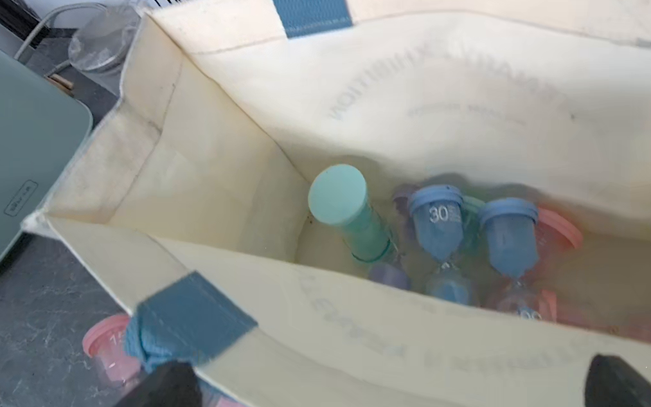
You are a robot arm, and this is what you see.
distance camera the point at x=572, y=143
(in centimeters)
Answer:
23.4 cm.
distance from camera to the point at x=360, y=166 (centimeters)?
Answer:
34.0 cm.
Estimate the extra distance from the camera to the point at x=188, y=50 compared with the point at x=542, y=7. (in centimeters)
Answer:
7.7 cm.
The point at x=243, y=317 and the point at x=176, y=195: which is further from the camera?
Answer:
The point at x=176, y=195.
